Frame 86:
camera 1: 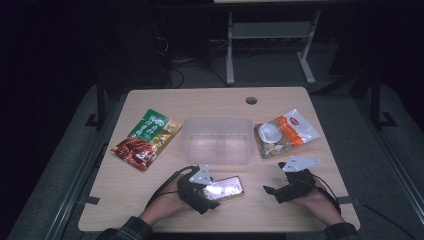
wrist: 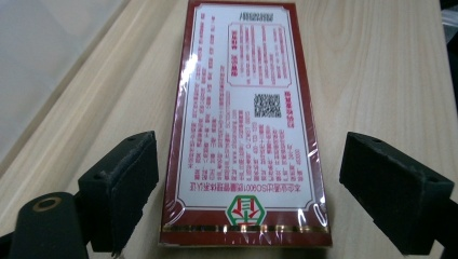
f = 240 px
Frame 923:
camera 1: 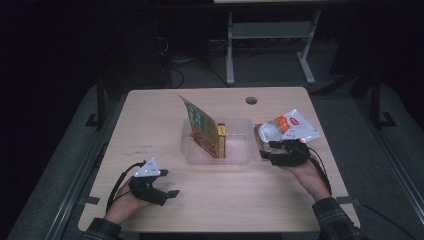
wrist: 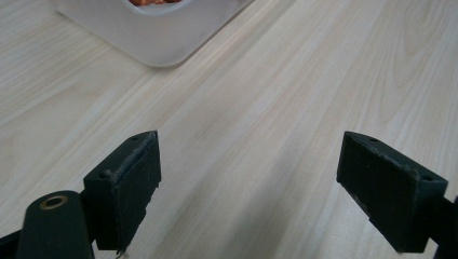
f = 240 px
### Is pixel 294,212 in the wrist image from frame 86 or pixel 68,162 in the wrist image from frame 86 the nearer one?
Pixel 294,212 in the wrist image from frame 86

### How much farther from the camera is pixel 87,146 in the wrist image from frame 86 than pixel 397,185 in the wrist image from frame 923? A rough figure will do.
47 mm

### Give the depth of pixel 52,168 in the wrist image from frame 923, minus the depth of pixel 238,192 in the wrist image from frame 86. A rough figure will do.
46 mm

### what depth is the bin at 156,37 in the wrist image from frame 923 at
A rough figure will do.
136 mm

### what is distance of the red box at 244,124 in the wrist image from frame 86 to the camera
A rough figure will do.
95 mm

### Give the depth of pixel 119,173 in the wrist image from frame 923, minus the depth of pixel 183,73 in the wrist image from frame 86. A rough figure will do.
-39 mm

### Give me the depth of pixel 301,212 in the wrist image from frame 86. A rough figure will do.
81 mm

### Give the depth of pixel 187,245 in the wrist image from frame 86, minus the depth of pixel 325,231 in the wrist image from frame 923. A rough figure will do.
-47 mm

